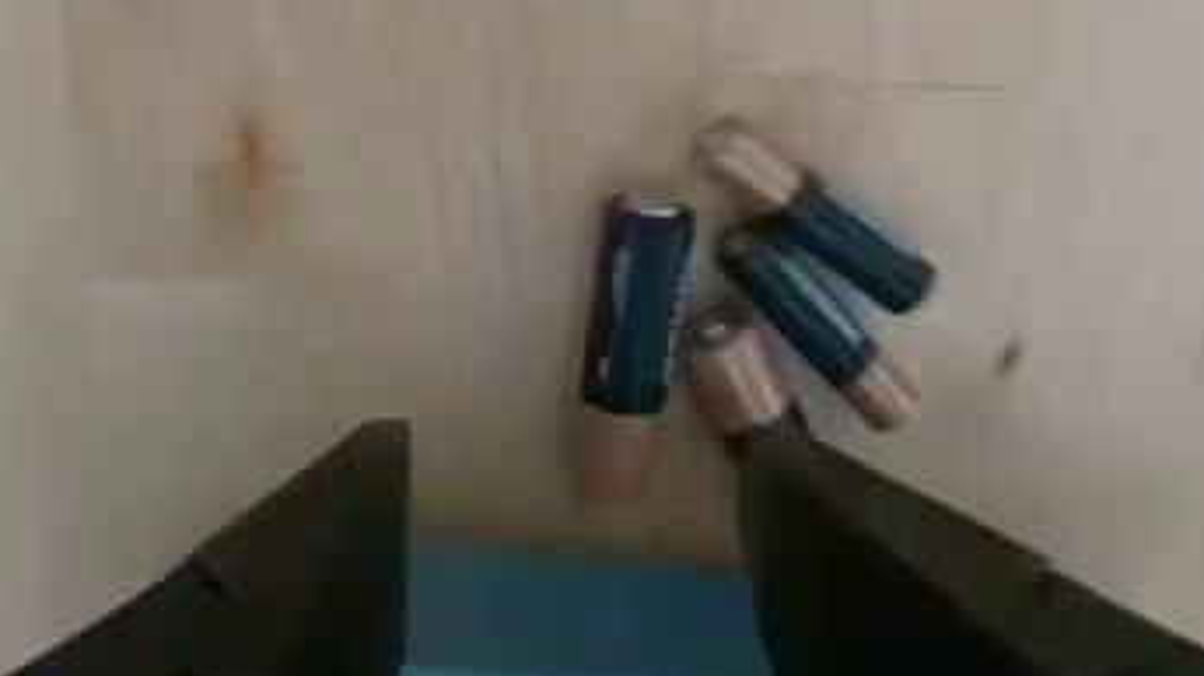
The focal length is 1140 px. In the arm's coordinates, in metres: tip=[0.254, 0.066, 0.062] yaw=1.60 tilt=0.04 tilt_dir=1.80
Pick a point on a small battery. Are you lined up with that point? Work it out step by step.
Small battery: at (649, 236)
Spot straight below the gripper: (528, 219)
Error right in the image ≈ 0.018 m
Error up in the image ≈ 0.000 m
Image right, in the arm's axes = (cos(yaw), sin(yaw)) = (cos(1.60), sin(1.60)) = (-0.029, 1.000)
Image up, in the arm's axes = (-sin(yaw), cos(yaw)) = (-1.000, -0.029)
Move = error right × image right + error up × image up = 0.018 × (-0.029, 1.000) + 0.000 × (-1.000, -0.029) = (-0.001, 0.018) m
New position = tip + move = (0.254, 0.066) + (-0.001, 0.018) = (0.253, 0.084) m
Length of the move = √((-0.001)² + 0.018²) = 0.018 m
Lined up (within 0.02 m)? 0.018 < 0.02, so yes
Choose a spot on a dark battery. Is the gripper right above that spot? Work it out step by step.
Dark battery: at (778, 278)
Spot straight below the gripper: (528, 219)
Error right in the image ≈ 0.039 m
Error up in the image ≈ -0.008 m
Image right, in the arm's axes = (cos(yaw), sin(yaw)) = (cos(1.60), sin(1.60)) = (-0.029, 1.000)
Image up, in the arm's axes = (-sin(yaw), cos(yaw)) = (-1.000, -0.029)
Move = error right × image right + error up × image up = 0.039 × (-0.029, 1.000) + (-0.008) × (-1.000, -0.029) = (0.007, 0.039) m
New position = tip + move = (0.254, 0.066) + (0.007, 0.039) = (0.261, 0.105) m
Length of the move = √(0.007² + 0.039²) = 0.040 m
Lined up (within 0.02 m)? 0.040 ≥ 0.02, so no
